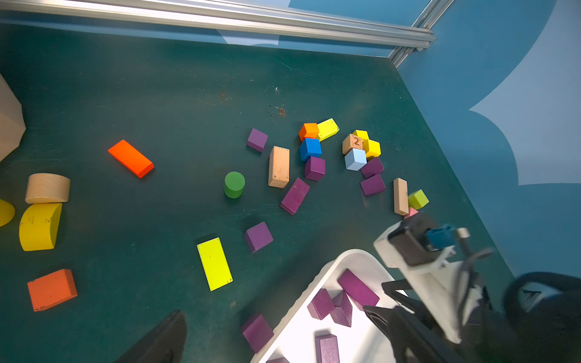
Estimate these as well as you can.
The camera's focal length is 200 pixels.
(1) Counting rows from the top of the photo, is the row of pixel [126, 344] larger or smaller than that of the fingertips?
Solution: Larger.
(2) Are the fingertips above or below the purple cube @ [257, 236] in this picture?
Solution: Below.
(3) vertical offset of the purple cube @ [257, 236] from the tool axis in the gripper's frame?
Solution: 87 mm down.
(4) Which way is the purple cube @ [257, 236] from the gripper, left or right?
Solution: Left.
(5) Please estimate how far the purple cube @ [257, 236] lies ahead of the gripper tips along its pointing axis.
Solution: Approximately 167 mm.
